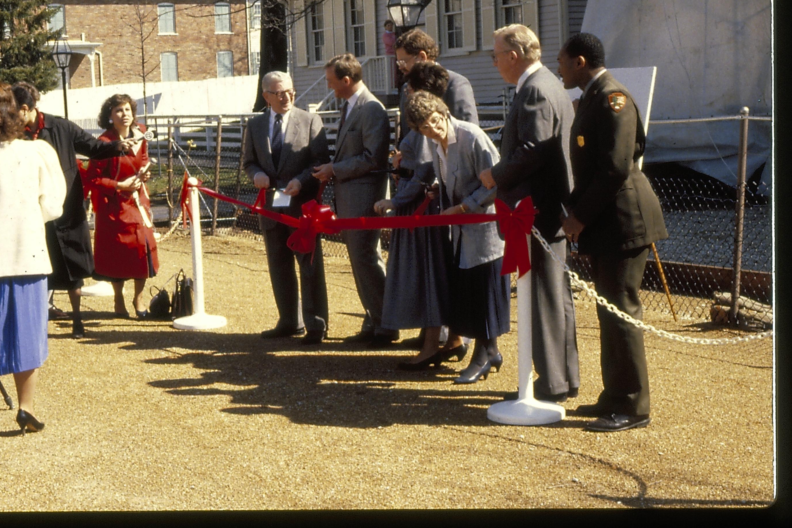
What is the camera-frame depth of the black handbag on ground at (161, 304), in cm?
836.7
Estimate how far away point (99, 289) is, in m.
9.766
